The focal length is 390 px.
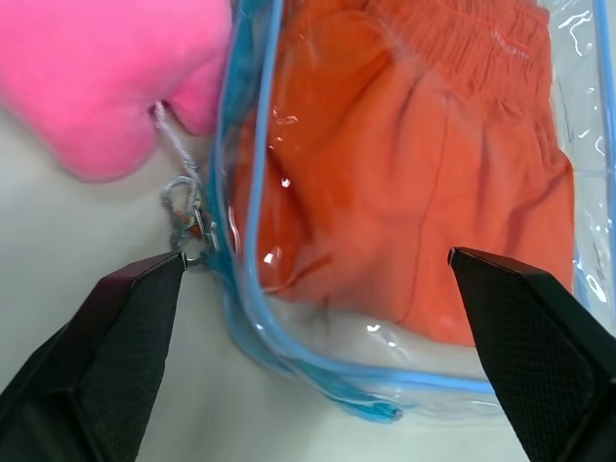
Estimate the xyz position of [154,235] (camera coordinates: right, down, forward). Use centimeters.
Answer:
(-5.5, 0.2, 13.6)

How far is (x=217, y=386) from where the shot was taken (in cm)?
12.8

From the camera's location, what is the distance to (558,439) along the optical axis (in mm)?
63

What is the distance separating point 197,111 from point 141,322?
0.093 m

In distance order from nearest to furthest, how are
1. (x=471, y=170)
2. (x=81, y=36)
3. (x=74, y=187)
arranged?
(x=81, y=36), (x=74, y=187), (x=471, y=170)

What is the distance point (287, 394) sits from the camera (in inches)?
5.34

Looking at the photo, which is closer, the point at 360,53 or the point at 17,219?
the point at 17,219

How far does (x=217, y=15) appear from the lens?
0.124m

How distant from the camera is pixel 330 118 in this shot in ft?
0.453

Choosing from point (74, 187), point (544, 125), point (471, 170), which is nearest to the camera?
point (74, 187)

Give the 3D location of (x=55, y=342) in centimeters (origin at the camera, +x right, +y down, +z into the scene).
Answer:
(-3.9, 1.7, 5.9)

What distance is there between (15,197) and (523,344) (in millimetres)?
149

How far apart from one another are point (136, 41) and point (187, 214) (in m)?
0.059

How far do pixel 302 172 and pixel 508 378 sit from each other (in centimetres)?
8.0

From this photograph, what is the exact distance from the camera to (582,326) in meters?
0.063

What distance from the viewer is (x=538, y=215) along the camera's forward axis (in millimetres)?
174

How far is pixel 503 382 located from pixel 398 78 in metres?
0.129

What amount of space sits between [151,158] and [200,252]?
1.59 inches

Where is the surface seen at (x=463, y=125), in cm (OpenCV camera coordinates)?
(7.0, -4.8, 17.4)

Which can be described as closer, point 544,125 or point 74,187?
point 74,187

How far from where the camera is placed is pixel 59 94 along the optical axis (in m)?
0.109

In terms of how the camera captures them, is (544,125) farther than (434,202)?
Yes

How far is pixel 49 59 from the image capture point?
103 millimetres
